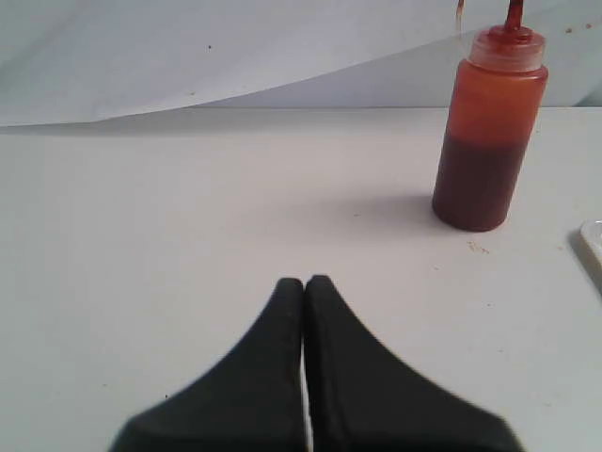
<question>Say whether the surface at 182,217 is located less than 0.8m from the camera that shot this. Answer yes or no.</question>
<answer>Yes.</answer>
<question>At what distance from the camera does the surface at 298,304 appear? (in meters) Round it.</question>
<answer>0.11m.</answer>
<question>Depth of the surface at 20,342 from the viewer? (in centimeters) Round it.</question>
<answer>33cm.</answer>
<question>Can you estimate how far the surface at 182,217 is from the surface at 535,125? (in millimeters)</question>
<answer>481mm.</answer>
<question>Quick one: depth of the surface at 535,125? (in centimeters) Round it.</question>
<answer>63cm.</answer>
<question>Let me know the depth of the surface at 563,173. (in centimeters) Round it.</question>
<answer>52cm.</answer>
